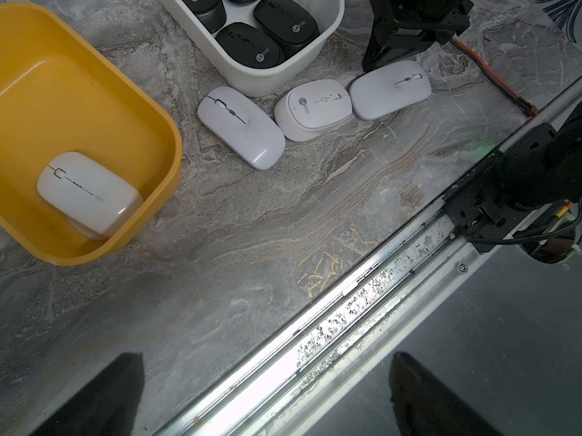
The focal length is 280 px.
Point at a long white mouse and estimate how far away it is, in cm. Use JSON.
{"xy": [240, 127], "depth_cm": 32.0}
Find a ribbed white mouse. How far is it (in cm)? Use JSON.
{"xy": [314, 109], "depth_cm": 32.6}
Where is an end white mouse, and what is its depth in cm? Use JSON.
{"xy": [390, 88], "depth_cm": 35.9}
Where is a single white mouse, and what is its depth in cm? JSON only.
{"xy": [88, 191], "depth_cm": 28.0}
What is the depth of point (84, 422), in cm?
6.9
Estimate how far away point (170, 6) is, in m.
0.331
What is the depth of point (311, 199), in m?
0.337
